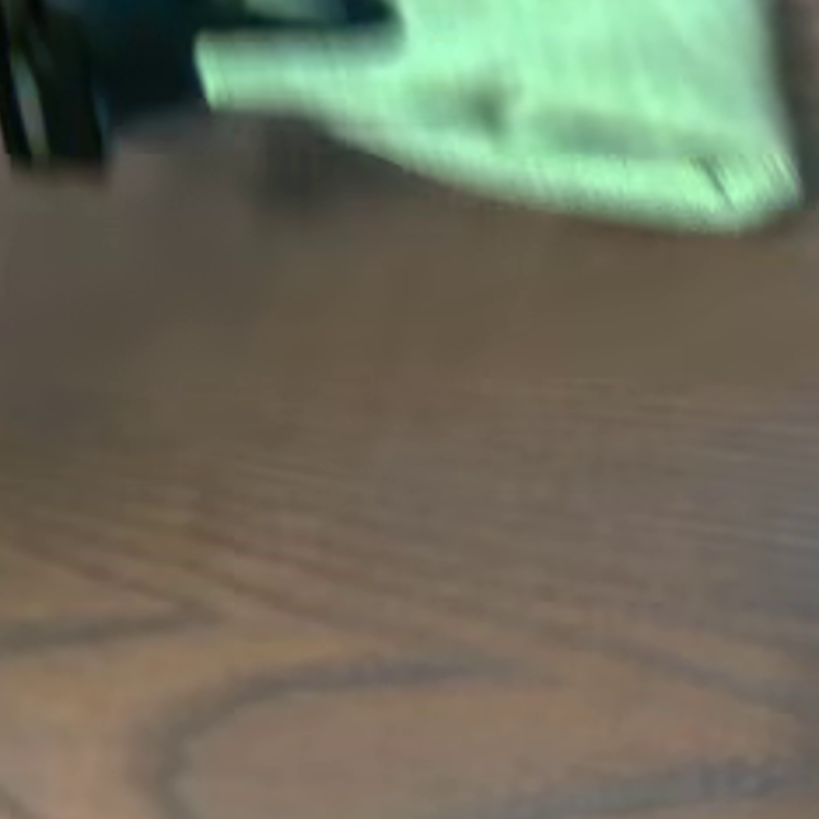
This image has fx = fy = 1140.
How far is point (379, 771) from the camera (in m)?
0.29
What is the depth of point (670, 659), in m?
0.27
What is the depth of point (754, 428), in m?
0.29
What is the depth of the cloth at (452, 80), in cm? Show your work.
Actual span: about 16.0 cm
Edge pixels: (204, 80), (775, 80)
Span in the image = 775 - 204 = 571 px
Depth = focal length * actual span / span in the image = 1140 * 16.0 / 571 = 31.9 cm
